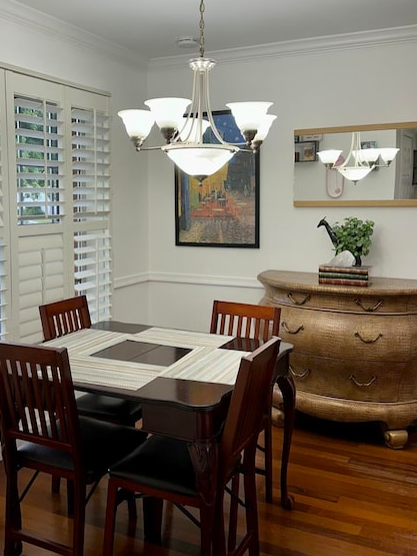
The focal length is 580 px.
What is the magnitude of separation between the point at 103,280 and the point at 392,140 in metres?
2.22

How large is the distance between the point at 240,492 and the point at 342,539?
588 mm

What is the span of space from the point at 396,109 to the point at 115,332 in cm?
239

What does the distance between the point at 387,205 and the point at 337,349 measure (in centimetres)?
107

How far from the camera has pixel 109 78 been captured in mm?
4146

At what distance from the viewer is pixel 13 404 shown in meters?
2.33

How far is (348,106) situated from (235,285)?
1.53 meters

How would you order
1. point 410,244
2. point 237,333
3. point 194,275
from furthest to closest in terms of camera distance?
point 194,275
point 410,244
point 237,333

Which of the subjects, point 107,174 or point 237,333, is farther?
point 107,174

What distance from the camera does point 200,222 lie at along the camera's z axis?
4.60m

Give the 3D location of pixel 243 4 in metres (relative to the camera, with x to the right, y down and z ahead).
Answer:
(0.20, -1.55, 3.24)

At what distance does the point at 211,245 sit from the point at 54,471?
2.56 meters

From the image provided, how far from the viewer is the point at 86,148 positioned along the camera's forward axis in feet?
12.8

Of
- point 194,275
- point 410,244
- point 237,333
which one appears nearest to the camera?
point 237,333

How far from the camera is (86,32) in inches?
148

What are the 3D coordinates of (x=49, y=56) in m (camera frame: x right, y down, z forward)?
(-1.00, -1.40, 3.55)

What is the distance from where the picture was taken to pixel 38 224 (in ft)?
11.5

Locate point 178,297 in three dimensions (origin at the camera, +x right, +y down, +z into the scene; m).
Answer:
(-0.25, 0.15, 4.79)

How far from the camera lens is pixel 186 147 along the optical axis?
232 centimetres

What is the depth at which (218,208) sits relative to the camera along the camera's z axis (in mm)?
4518

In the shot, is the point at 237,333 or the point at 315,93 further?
the point at 315,93

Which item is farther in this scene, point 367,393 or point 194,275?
point 194,275

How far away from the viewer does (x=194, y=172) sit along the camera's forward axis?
2462mm
